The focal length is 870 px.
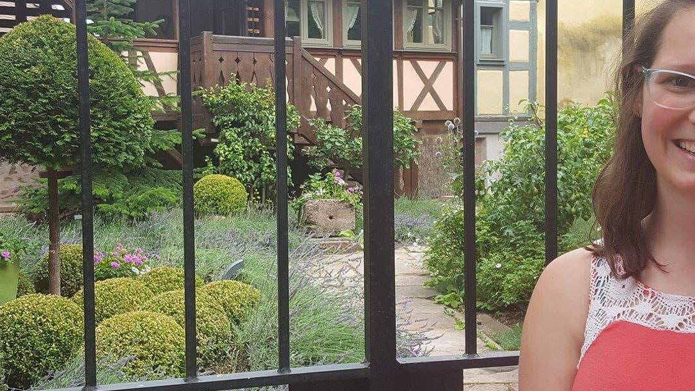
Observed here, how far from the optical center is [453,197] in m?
8.76

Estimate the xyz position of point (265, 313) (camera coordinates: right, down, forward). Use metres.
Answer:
(-0.43, 0.62, 4.61)

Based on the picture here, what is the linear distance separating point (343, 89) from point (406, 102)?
1.50m

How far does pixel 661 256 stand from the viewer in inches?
46.5

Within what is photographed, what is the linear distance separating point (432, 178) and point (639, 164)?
1180 centimetres

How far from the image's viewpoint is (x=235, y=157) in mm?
10889

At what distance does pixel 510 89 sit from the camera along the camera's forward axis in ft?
48.2

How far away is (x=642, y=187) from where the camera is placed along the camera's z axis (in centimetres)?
127

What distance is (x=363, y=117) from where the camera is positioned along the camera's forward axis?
141 cm

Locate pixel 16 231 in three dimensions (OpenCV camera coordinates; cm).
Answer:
(-297, 32, 798)

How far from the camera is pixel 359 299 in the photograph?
5.32 m

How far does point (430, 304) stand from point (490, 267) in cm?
56

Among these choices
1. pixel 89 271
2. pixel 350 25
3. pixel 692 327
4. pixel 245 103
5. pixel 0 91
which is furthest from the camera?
pixel 350 25

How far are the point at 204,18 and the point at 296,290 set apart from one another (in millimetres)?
9317

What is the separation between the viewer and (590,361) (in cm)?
113

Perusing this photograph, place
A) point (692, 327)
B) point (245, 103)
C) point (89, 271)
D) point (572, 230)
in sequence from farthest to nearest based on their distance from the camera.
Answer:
point (245, 103), point (572, 230), point (89, 271), point (692, 327)

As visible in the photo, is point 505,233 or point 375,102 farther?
point 505,233

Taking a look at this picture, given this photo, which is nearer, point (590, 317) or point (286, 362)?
point (590, 317)

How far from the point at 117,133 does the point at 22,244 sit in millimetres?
1539

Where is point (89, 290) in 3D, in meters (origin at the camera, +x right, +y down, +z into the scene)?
(-0.39, 0.14, 1.33)

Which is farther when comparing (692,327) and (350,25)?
(350,25)

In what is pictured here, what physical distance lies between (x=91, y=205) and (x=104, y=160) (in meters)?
5.17

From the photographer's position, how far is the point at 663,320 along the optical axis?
111 cm
